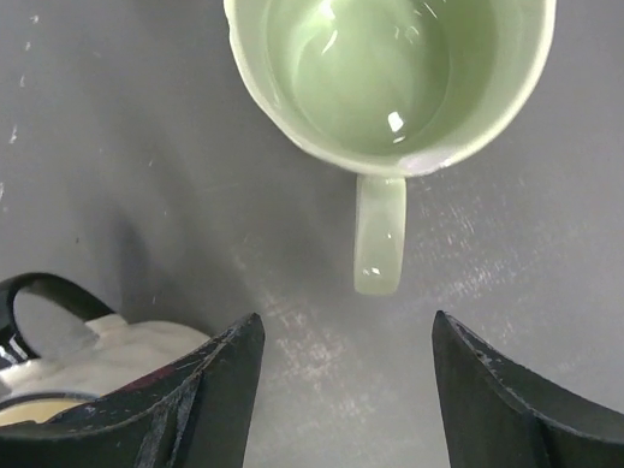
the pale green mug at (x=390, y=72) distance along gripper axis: 12 cm.
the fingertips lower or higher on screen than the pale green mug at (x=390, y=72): Lower.
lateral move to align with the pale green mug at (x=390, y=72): Right 2 cm.
